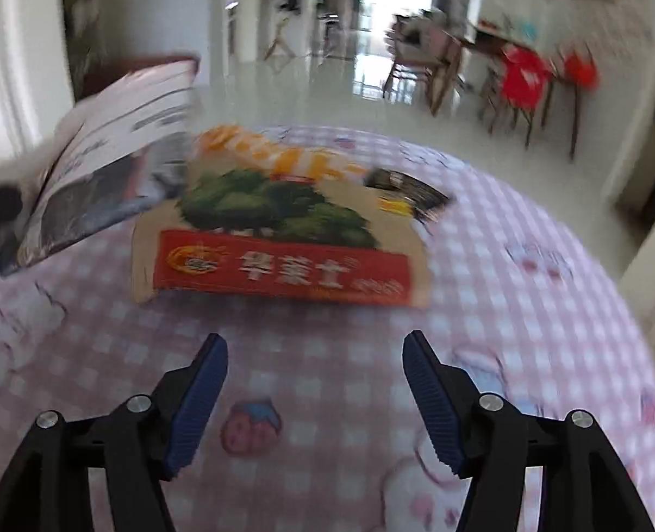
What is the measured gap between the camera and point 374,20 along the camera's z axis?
405.1cm

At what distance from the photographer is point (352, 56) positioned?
391.9cm

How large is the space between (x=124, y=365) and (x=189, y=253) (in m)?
0.067

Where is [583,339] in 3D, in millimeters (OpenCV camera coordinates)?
(174, 52, 175)

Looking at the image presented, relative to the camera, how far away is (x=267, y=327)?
6.62 inches

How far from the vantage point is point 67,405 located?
0.382 feet

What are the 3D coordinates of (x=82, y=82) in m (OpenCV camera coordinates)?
(-2.390, -1.778, 2.256)

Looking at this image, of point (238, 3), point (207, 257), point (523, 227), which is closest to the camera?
point (207, 257)

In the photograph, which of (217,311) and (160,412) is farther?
(217,311)

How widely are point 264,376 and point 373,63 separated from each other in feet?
14.670

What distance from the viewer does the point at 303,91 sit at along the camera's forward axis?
2.567 m

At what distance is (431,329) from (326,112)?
7.634 ft

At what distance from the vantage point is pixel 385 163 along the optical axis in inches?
12.22

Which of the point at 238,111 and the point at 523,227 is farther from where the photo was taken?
the point at 238,111

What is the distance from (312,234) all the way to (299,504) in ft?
0.428

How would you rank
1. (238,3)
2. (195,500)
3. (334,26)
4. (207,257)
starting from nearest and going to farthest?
(195,500), (207,257), (238,3), (334,26)

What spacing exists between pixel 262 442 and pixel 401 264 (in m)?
0.117

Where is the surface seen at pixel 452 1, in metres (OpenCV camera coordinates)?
(1.866, -3.791, 3.484)

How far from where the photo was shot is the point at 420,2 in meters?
3.680

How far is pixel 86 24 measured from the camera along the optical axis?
200.0 cm

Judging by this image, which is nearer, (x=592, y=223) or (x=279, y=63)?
(x=592, y=223)

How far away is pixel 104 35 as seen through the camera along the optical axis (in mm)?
2172

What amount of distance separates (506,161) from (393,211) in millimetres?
2280
